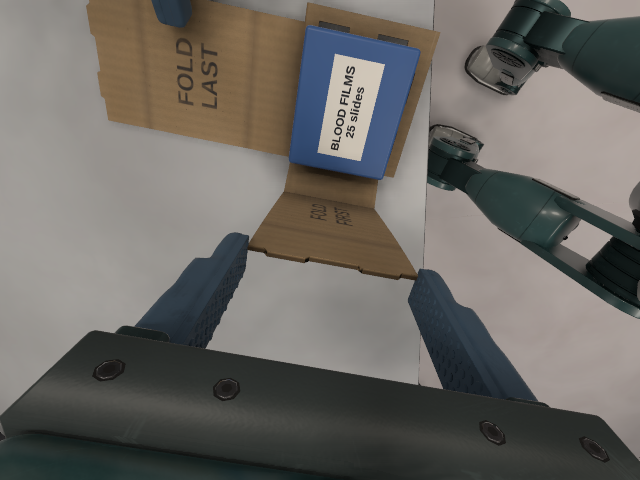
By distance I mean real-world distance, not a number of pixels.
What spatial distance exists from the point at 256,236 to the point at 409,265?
0.265 ft

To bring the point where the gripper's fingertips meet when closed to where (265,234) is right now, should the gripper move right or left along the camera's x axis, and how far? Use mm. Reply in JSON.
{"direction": "left", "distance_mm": 34}

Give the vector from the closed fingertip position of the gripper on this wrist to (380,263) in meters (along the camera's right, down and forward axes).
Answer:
(0.025, -0.003, 0.002)

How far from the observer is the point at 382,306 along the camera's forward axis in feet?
1.221

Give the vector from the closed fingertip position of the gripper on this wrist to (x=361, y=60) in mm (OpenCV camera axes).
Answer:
(23, -141, 62)

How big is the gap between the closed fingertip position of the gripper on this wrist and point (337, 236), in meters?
0.032

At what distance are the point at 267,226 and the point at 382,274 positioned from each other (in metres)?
0.069

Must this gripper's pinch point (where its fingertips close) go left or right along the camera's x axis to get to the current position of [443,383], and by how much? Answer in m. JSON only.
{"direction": "right", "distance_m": 0.038}

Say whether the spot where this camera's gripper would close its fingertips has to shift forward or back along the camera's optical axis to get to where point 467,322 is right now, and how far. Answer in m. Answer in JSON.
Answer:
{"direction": "back", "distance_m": 0.039}

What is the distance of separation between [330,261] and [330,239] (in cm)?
2.7

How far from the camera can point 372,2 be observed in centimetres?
22.5

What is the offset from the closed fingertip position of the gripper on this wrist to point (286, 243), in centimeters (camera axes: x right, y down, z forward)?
(-2.3, -1.3, 0.2)

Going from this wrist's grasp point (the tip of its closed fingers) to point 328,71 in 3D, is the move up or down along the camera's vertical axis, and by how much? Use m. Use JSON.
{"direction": "up", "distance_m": 0.136}

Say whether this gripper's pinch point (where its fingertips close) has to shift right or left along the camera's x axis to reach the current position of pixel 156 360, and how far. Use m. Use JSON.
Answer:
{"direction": "left", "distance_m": 0.037}

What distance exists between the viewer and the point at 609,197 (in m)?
1.200

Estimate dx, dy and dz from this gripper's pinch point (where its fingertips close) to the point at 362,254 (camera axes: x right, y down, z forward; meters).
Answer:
(0.017, -0.007, 0.008)

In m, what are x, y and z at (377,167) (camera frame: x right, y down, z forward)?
(0.048, -0.060, 0.252)

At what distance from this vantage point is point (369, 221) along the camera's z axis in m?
0.227

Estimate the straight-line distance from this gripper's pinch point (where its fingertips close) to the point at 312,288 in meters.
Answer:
0.217

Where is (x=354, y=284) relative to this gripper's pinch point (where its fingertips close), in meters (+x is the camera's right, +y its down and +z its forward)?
(0.035, 0.038, 0.206)
